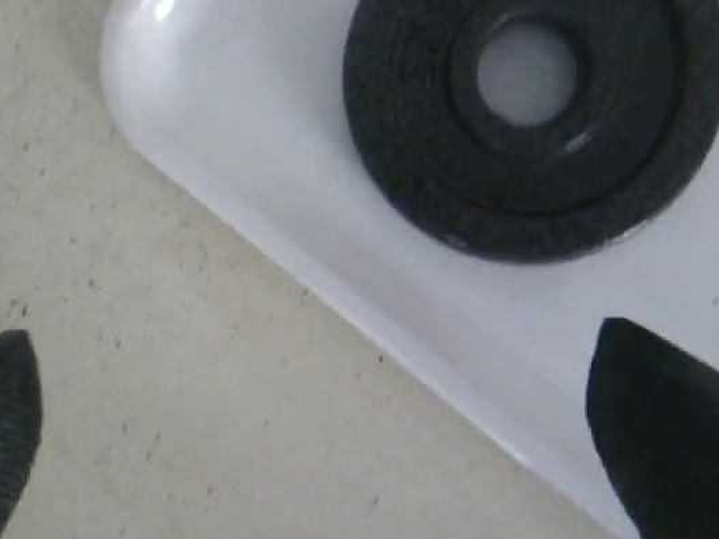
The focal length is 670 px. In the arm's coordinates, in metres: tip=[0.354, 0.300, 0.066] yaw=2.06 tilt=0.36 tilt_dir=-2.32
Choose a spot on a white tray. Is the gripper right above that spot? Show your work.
White tray: pixel (277, 111)
Going straight down, the gripper lands at: (336, 302)
Offset right in the picture ≈ -0.017 m
Offset up in the picture ≈ 0.052 m
Picture right, in the arm's axes = (cos(yaw), sin(yaw)) = (cos(2.06), sin(2.06)) = (-0.470, 0.883)
Picture up, in the arm's axes = (-sin(yaw), cos(yaw)) = (-0.883, -0.470)
Move = offset right * picture right + offset up * picture up = -0.017 * (-0.470, 0.883) + 0.052 * (-0.883, -0.470) = (-0.038, -0.039) m
New position = tip + move = (0.354, 0.300) + (-0.038, -0.039) = (0.316, 0.261) m
Distance to move = sqrt((-0.038)^2 + (-0.039)^2) = 0.054 m
Lined up (within 0.02 m)? 0.054 >= 0.02, so no
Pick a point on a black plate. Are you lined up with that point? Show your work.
Black plate: pixel (535, 70)
Going straight down, the gripper lands at: (336, 302)
Offset right in the picture ≈ 0.050 m
Offset up in the picture ≈ 0.063 m
Picture right, in the arm's axes = (cos(yaw), sin(yaw)) = (cos(2.06), sin(2.06)) = (-0.470, 0.883)
Picture up, in the arm's axes = (-sin(yaw), cos(yaw)) = (-0.883, -0.470)
Move = offset right * picture right + offset up * picture up = 0.050 * (-0.470, 0.883) + 0.063 * (-0.883, -0.470) = (-0.079, 0.015) m
New position = tip + move = (0.354, 0.300) + (-0.079, 0.015) = (0.275, 0.315) m
Distance to move = sqrt((-0.079)^2 + 0.015^2) = 0.080 m
Lined up (within 0.02 m)? 0.080 >= 0.02, so no
